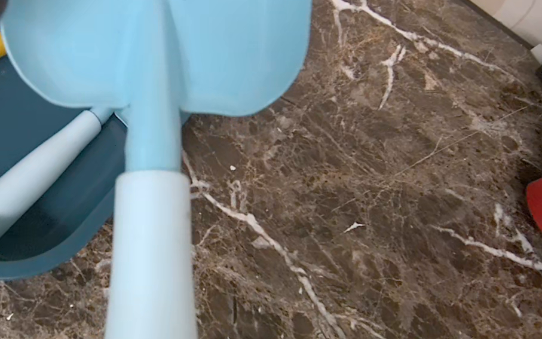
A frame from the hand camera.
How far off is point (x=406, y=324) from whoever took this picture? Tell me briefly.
Somewhere near 32.8cm.
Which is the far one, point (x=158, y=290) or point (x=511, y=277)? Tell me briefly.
Point (x=511, y=277), by depth.
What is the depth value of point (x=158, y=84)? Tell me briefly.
Approximately 9.2cm.
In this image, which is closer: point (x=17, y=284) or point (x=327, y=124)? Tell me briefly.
Point (x=17, y=284), by the look of it.
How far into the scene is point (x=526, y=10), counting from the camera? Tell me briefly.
About 51.5cm.
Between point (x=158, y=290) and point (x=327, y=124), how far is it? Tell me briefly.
Looks like 29.3cm.
